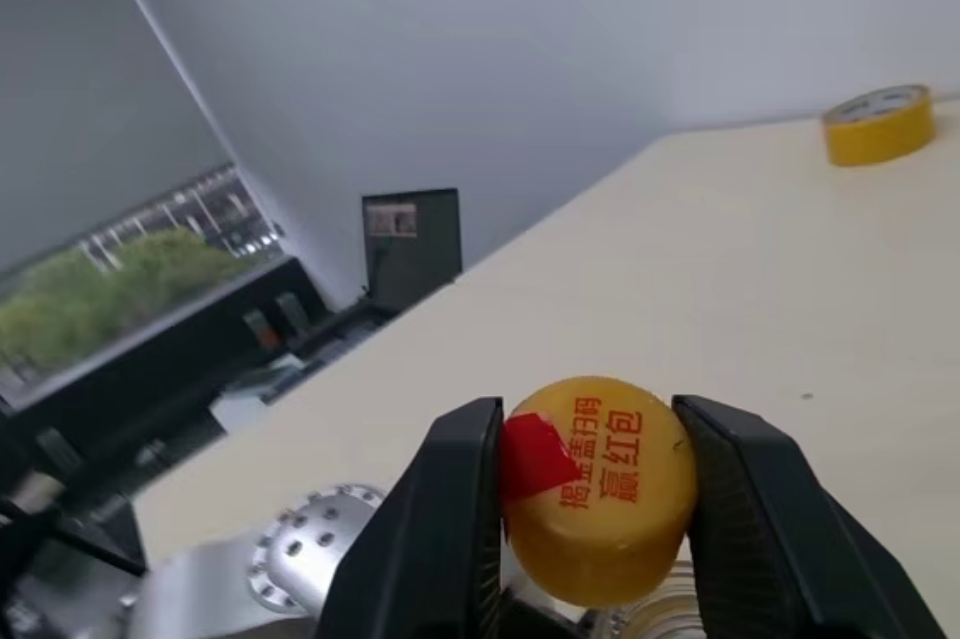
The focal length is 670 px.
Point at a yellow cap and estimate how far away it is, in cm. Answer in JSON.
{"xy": [597, 540], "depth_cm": 8.0}
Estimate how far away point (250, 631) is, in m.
0.21
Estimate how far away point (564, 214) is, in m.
0.83
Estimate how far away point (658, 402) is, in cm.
9.2
